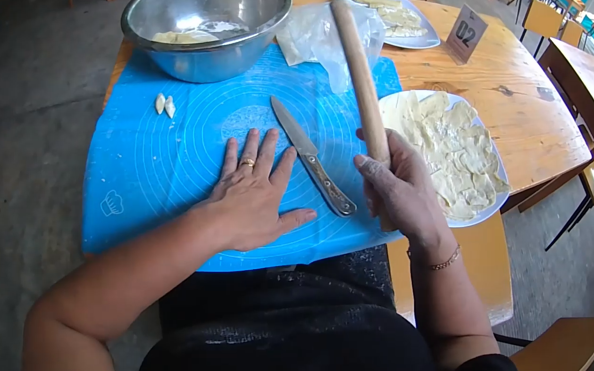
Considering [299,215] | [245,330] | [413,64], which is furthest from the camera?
[413,64]

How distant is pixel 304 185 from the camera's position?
0.372 metres

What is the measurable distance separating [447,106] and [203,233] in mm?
440

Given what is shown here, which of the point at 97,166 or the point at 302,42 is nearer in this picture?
the point at 97,166

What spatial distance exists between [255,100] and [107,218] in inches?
10.82

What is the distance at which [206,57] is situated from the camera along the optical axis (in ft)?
1.273

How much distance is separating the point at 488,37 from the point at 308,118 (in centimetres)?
69.5

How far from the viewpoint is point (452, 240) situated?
27.8 centimetres

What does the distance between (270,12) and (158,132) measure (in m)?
0.266

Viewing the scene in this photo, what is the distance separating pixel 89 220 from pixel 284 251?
26.0cm

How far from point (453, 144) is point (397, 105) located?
0.383 feet

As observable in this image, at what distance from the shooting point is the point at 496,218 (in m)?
0.729

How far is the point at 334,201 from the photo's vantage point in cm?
35.8

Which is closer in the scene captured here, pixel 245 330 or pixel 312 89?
pixel 245 330

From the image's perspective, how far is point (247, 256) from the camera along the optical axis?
32.8cm

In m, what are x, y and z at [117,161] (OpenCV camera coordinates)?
(-0.250, -0.029, 0.351)

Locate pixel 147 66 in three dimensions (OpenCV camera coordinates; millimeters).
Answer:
(-258, -205, 426)

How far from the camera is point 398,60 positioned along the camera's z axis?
0.506 m

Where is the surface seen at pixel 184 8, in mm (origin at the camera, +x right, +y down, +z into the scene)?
(-216, -344, 458)

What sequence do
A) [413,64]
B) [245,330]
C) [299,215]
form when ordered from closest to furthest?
[245,330], [299,215], [413,64]

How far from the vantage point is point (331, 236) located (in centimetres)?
34.9

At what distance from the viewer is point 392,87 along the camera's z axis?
1.549 ft
